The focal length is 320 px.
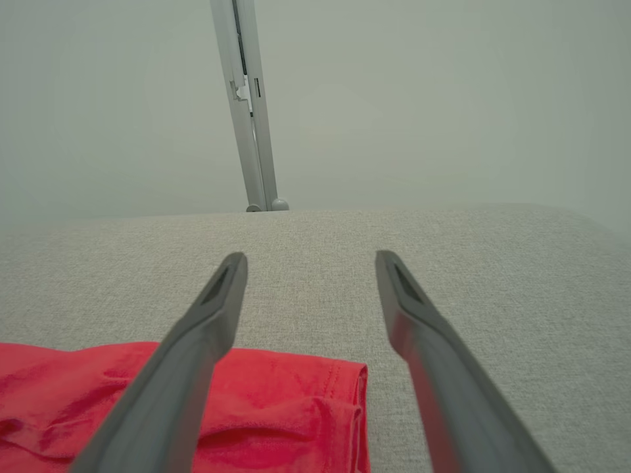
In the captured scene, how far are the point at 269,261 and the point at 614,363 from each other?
277 millimetres

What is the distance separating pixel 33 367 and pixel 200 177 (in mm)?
575

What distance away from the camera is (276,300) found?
27.8 cm

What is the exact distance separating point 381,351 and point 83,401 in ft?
0.61

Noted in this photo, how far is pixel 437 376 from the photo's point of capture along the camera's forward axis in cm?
6.6

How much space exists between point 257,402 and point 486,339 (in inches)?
6.60

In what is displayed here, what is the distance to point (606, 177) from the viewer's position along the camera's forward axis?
2.289 feet

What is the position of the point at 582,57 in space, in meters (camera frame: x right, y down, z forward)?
(0.482, -0.324, 0.586)

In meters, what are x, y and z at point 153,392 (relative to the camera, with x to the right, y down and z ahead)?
(-0.031, 0.030, 0.061)

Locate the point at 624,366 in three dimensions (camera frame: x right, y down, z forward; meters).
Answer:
(0.206, 0.087, 0.217)

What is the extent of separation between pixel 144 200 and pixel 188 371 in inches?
31.38

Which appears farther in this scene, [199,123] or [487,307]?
[199,123]

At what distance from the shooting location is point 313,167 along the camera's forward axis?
0.72 meters

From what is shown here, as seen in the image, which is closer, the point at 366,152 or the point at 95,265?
the point at 95,265

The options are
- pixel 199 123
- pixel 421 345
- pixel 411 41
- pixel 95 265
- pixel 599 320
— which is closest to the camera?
pixel 421 345

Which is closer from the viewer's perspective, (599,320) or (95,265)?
(599,320)

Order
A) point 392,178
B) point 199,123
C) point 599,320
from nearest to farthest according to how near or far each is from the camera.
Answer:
point 599,320
point 199,123
point 392,178

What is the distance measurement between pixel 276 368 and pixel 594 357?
0.713 ft

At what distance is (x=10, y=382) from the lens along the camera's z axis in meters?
0.19

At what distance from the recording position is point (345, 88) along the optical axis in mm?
631

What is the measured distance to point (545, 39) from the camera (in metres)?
0.57

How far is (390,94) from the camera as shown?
63.3 centimetres

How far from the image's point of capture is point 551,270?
0.31 metres
